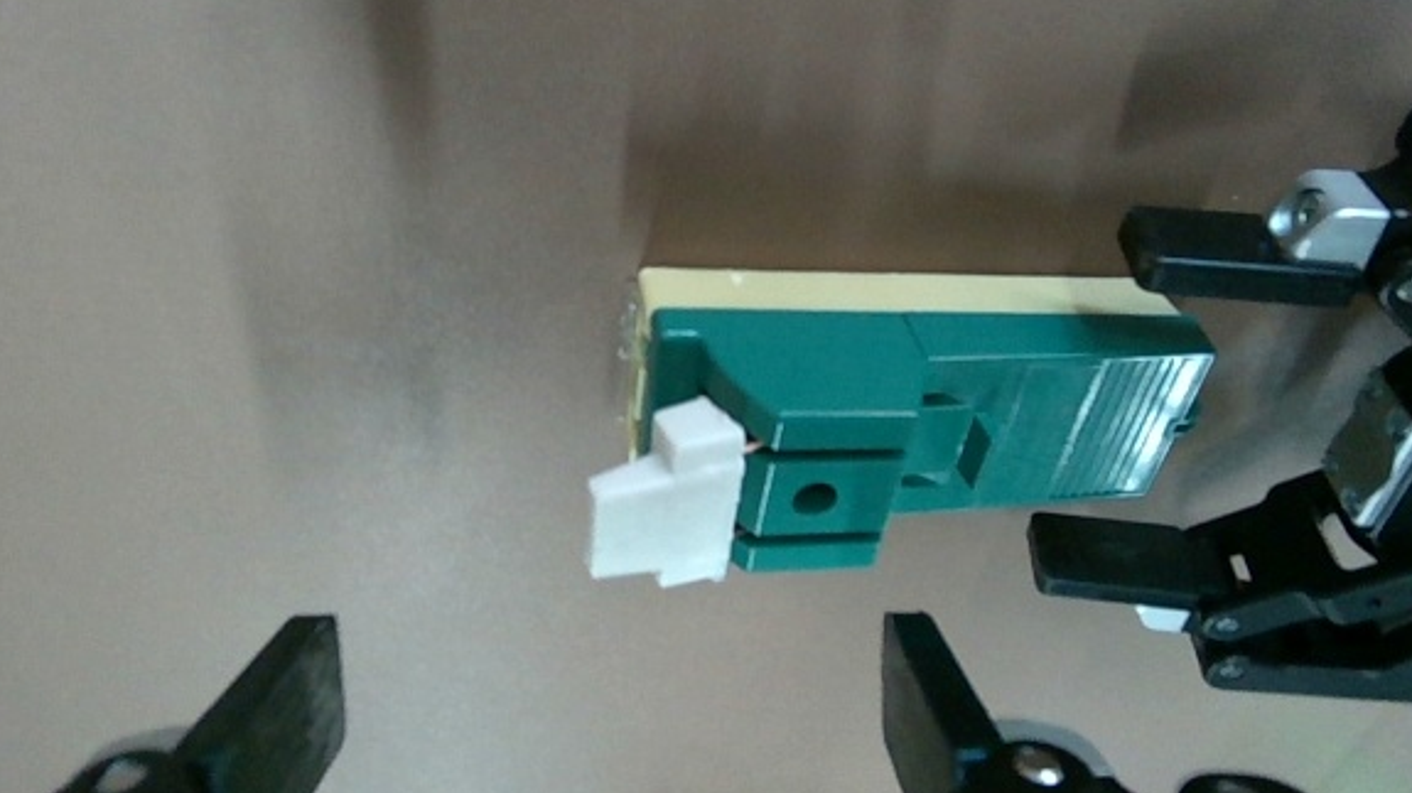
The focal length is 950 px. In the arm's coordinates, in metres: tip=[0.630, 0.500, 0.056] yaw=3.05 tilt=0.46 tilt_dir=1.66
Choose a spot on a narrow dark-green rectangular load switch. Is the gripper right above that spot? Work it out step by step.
Narrow dark-green rectangular load switch: at (895, 394)
Where the gripper would land: (597, 417)
Offset right in the picture ≈ 0.054 m
Offset up in the picture ≈ 0.030 m
Picture right, in the arm's axes = (cos(yaw), sin(yaw)) = (cos(3.05), sin(3.05)) = (-0.996, 0.091)
Picture up, in the arm's axes = (-sin(yaw), cos(yaw)) = (-0.091, -0.996)
Move = offset right * picture right + offset up * picture up = 0.054 * (-0.996, 0.091) + 0.030 * (-0.091, -0.996) = (-0.057, -0.025) m
Goal = tip + move = (0.630, 0.500) + (-0.057, -0.025) = (0.573, 0.475) m
Length of the move = sqrt((-0.057)^2 + (-0.025)^2) = 0.062 m
Lined up (within 0.02 m)? 0.062 >= 0.02, so no
